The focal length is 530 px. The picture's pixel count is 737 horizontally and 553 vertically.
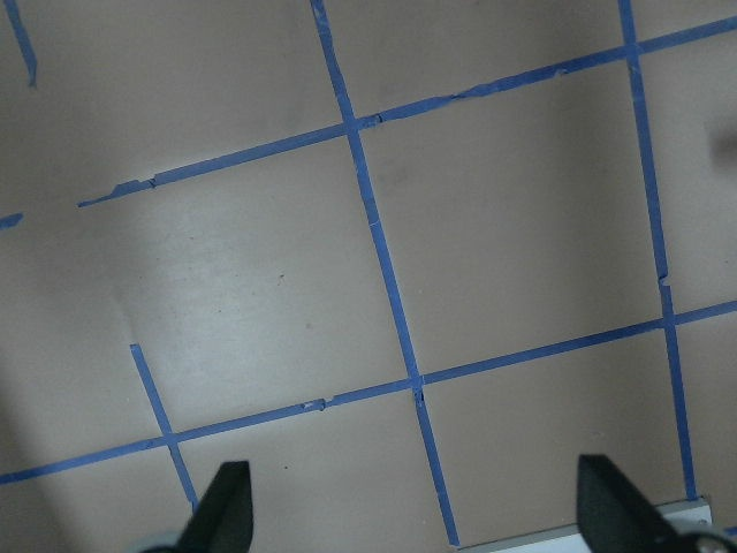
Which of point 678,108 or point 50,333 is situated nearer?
point 678,108

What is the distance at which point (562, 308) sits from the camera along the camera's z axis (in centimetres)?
48.7

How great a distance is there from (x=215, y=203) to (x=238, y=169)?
3.6 centimetres

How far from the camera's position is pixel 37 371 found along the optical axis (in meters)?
0.503

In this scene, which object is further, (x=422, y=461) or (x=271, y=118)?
(x=422, y=461)

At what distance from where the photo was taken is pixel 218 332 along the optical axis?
19.41 inches

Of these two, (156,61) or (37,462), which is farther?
(37,462)

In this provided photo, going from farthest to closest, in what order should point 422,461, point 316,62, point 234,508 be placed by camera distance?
point 422,461, point 316,62, point 234,508

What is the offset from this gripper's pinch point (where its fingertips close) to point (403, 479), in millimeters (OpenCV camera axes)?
(17, 145, 368)

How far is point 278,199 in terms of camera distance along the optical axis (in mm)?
465

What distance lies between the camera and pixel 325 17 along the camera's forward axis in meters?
0.431

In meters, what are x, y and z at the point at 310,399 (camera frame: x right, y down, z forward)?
(-0.062, 0.120, 0.508)

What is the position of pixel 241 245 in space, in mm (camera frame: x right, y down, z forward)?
(-119, -24, 474)

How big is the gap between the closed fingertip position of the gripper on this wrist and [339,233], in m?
0.329

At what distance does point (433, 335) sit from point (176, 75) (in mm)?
316

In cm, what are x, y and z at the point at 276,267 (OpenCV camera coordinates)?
(-8.8, -0.5, 47.9)

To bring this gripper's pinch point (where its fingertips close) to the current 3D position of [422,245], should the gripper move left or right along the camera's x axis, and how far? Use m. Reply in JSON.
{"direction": "right", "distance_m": 0.031}

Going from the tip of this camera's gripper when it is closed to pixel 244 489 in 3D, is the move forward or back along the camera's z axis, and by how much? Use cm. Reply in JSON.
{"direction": "back", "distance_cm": 2.2}

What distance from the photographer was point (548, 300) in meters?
0.485

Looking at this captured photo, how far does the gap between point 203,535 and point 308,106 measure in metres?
0.389

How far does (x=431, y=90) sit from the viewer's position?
1.455 ft

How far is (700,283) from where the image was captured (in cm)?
48.0

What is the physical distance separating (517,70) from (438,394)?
0.296m

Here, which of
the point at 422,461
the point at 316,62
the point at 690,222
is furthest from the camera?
the point at 422,461

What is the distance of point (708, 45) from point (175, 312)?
511 millimetres

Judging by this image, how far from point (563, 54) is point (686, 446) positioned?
388 millimetres

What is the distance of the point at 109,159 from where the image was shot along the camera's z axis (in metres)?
0.458
